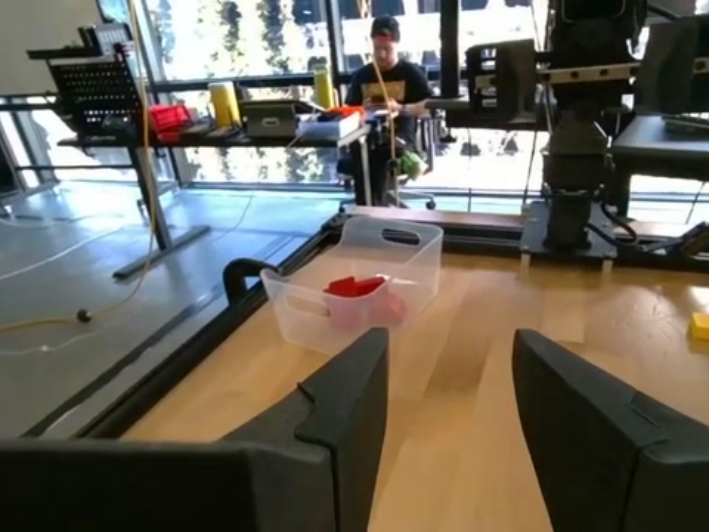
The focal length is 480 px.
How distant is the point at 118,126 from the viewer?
7.663ft

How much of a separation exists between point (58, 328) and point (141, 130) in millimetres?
1057

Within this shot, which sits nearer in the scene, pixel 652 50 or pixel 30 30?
pixel 652 50

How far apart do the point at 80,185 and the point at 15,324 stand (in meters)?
2.36

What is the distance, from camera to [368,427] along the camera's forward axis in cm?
8.1

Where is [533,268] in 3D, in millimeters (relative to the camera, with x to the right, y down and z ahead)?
(249, 3, 638)

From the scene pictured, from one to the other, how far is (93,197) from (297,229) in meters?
2.28

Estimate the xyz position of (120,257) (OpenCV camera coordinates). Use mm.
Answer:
(-1506, -52, 3258)

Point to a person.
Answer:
(387, 59)

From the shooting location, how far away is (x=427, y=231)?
624 millimetres

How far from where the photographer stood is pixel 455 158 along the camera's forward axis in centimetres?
317.7

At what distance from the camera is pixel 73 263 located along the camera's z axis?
10.671 feet

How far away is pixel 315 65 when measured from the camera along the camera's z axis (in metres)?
3.33

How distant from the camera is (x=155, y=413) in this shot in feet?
1.50

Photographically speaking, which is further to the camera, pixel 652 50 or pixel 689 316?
pixel 689 316

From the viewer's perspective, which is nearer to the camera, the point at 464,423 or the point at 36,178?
the point at 464,423

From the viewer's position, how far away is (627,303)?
533 mm

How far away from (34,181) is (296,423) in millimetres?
5256
